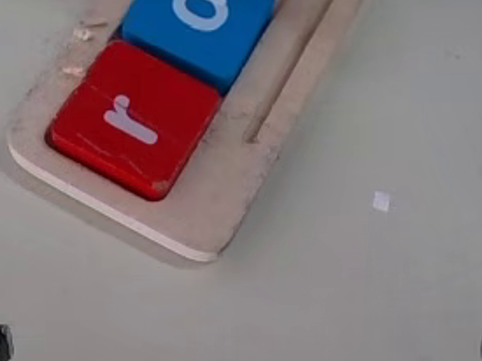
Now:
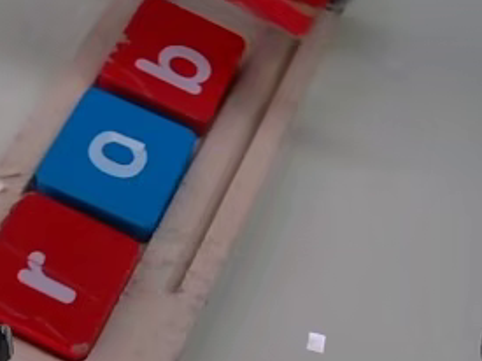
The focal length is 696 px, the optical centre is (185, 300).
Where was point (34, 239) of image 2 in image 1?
[119, 84]
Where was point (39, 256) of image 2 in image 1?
[124, 100]
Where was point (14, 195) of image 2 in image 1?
[101, 43]
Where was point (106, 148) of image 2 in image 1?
[189, 1]
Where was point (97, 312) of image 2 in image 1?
[177, 154]
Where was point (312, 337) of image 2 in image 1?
[378, 197]
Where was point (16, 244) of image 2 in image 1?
[102, 88]
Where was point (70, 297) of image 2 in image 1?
[153, 138]
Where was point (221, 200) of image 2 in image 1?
[298, 59]
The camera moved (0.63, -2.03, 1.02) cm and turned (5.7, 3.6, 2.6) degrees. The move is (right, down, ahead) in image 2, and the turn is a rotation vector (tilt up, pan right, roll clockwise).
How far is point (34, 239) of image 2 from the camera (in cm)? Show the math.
Match in image 1: (119, 84)
Lens distortion: small
With the camera's turn undone = (119, 84) rotated by (-5.7, -3.6, -2.6) degrees = (69, 161)
Parallax in y = 161 - 239 = -78 px
Pixels from centre = 161 - 300 = -139 px
Depth = (focal length * move down - pixels from centre * move ahead) / parallax = (696 * (-2.03) - (-139) * 1.02) / (-78) = (-1412.88 - (-141.78)) / (-78) = -1271.1 / (-78) = 16.3 cm
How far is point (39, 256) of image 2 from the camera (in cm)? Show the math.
Match in image 1: (124, 100)
Lens distortion: small
With the camera's turn undone = (124, 100) rotated by (-5.7, -3.6, -2.6) degrees = (74, 176)
Parallax in y = 176 - 256 = -80 px
Pixels from centre = 176 - 300 = -124 px
Depth = (focal length * move down - pixels from centre * move ahead) / parallax = (696 * (-2.03) - (-124) * 1.02) / (-80) = (-1412.88 - (-126.48)) / (-80) = -1286.4 / (-80) = 16.1 cm
